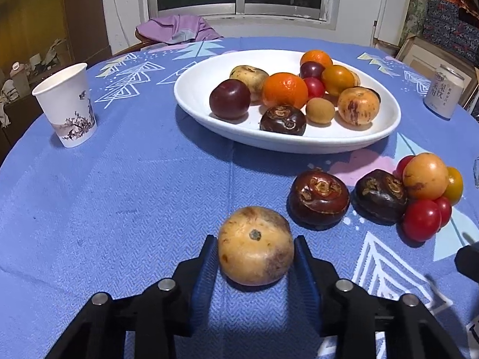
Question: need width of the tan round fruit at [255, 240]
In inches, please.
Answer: 1.5in.

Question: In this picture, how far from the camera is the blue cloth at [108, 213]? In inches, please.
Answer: 5.8in.

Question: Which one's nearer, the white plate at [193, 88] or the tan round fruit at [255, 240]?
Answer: The tan round fruit.

